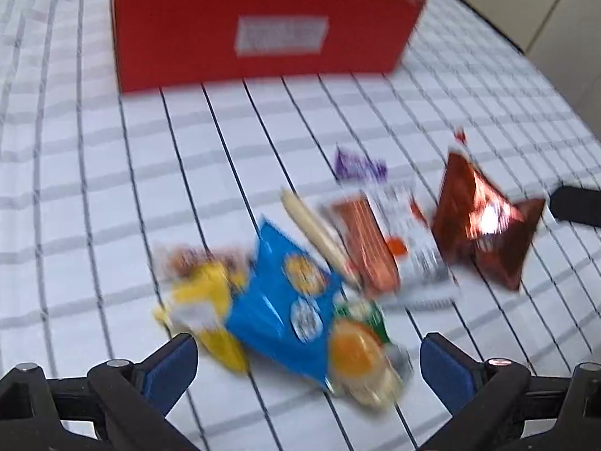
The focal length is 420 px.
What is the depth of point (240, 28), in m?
0.304
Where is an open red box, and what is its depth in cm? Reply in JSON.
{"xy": [258, 29], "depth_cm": 31.1}
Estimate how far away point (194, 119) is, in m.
0.324
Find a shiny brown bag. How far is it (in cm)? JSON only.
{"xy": [481, 218], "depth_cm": 27.1}
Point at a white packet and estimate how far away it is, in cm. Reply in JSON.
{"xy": [411, 229], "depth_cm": 27.5}
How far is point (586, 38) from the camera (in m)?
1.504
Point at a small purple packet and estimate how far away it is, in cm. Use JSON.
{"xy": [358, 165], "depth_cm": 32.1}
